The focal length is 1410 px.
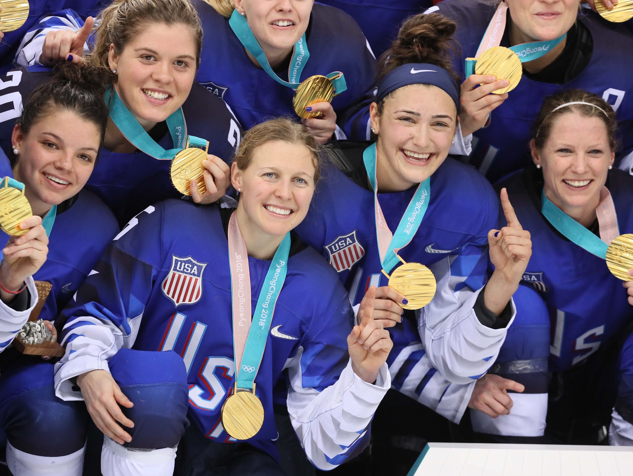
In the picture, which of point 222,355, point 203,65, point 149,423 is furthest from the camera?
point 203,65

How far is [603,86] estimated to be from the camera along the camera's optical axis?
6.30 meters

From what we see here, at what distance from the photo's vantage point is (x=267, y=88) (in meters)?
6.20

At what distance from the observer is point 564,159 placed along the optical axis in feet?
18.8

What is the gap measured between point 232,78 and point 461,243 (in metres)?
1.25

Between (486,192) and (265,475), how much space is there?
61.4 inches

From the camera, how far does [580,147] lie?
5703 millimetres

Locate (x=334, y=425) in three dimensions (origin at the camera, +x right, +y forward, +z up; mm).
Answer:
(59, 4711, -624)

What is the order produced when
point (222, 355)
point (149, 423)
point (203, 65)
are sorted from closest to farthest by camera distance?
point (149, 423) < point (222, 355) < point (203, 65)

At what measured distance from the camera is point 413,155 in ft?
18.1

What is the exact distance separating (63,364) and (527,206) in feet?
7.92

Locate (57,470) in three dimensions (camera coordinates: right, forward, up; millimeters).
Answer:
(-788, 4301, -708)

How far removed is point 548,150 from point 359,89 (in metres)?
1.07

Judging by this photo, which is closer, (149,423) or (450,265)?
(149,423)

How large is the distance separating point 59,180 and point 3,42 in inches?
56.0

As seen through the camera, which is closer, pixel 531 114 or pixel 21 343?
pixel 21 343

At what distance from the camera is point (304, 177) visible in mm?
5137

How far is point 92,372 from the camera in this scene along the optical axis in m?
4.33

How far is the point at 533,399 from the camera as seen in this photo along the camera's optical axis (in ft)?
18.6

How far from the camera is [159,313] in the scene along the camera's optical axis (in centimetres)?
502

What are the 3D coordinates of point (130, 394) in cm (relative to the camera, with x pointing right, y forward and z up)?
(-58, 438, -48)

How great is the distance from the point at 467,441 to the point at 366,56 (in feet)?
5.87

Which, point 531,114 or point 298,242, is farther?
point 531,114
